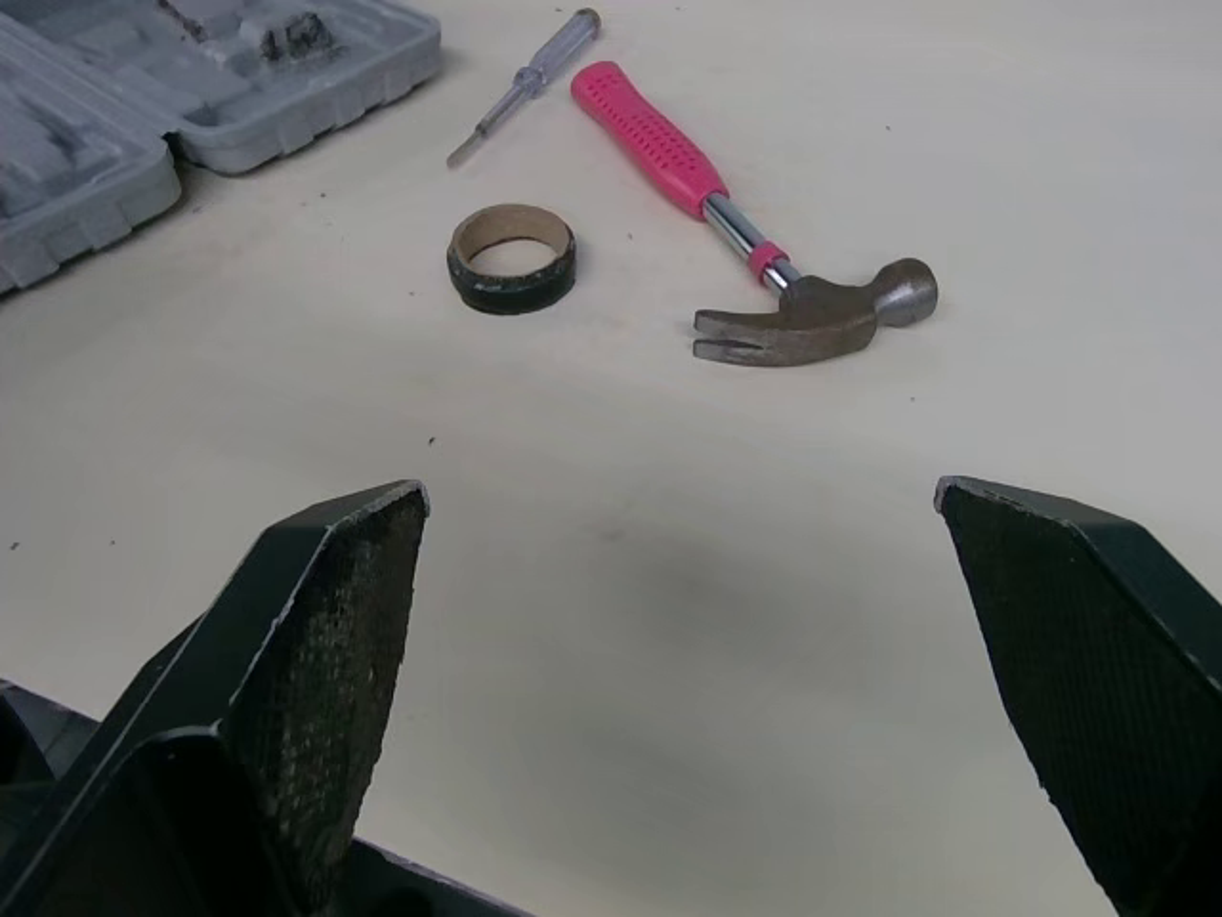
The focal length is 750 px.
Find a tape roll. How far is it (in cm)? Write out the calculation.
Position in the image: (531, 291)
Endpoints: (447, 259), (575, 259)
Span in the image = 575 - 447 = 128 px
Real span ≈ 4.0 cm
Depth = focal length × real span / span in the image = 750 × 4.0 / 128 = 23.4 cm
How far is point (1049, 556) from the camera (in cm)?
7.7
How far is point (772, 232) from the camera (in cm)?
25.2
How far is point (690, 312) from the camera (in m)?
0.23
